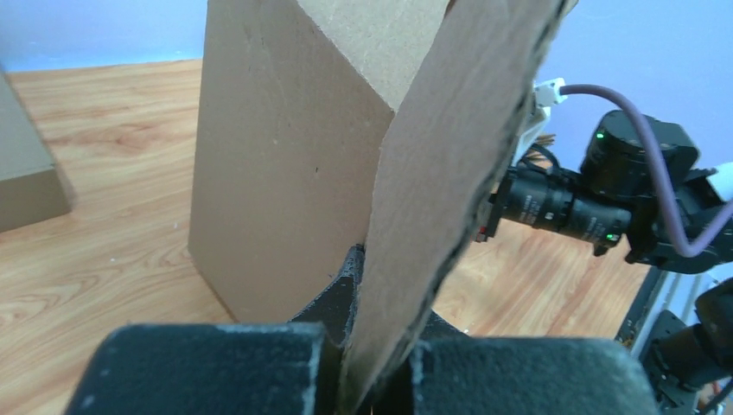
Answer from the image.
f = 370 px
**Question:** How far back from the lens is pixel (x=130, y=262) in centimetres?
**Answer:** About 34.4 cm.

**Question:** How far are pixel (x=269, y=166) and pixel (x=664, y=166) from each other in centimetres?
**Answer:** About 28.0 cm.

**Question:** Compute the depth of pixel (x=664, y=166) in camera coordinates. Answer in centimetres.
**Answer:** About 27.2 cm.

